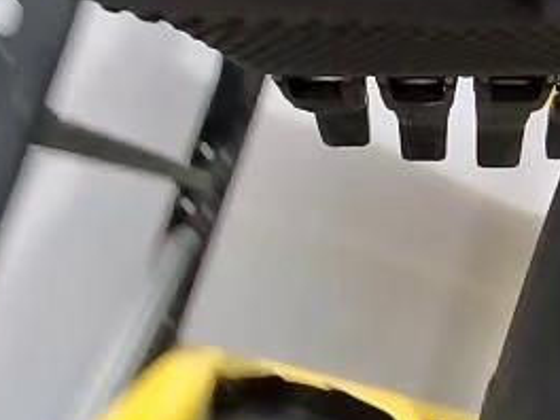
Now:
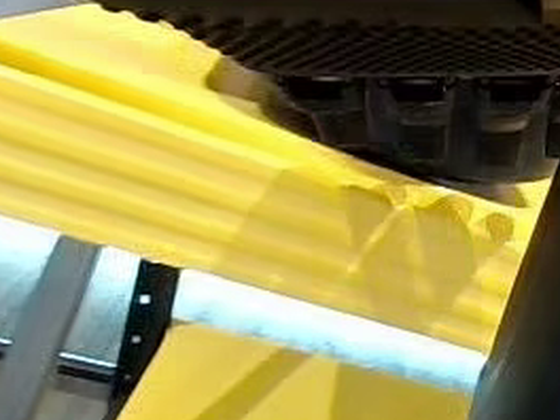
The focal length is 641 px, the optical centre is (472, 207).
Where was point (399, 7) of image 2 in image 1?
on the gripper
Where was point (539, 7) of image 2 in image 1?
on the gripper
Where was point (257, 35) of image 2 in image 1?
on the gripper
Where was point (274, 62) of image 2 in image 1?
on the gripper
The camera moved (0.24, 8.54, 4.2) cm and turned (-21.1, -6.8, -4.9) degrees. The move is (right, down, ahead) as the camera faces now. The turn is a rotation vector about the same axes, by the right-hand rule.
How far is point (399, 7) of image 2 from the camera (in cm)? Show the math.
Same point in image 1: it moves with the camera, so can't triangulate
Depth ≈ 6.0 cm
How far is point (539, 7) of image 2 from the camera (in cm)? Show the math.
Same point in image 1: it moves with the camera, so can't triangulate
Depth ≈ 6.0 cm
